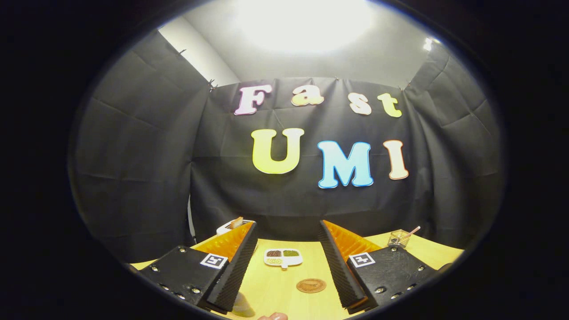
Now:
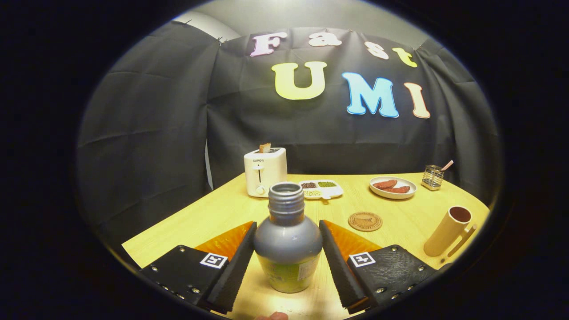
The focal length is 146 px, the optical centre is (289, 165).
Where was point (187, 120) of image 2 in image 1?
[172, 178]
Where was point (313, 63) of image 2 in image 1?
[291, 130]
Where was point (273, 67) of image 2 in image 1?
[252, 133]
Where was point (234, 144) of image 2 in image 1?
[213, 207]
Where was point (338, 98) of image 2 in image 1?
[312, 171]
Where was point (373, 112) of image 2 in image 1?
[345, 183]
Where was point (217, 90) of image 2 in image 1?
[201, 149]
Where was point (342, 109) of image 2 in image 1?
[314, 183]
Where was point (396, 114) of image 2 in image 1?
[370, 182]
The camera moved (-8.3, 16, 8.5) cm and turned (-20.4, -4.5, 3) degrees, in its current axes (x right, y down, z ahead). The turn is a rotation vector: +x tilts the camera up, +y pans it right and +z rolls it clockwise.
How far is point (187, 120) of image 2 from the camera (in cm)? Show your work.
In image 1: (172, 178)
Lens distortion: too large to triangulate
Depth ≈ 63.2 cm
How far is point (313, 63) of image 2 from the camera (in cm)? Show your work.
In image 1: (291, 130)
Lens distortion: too large to triangulate
Depth ≈ 66.0 cm
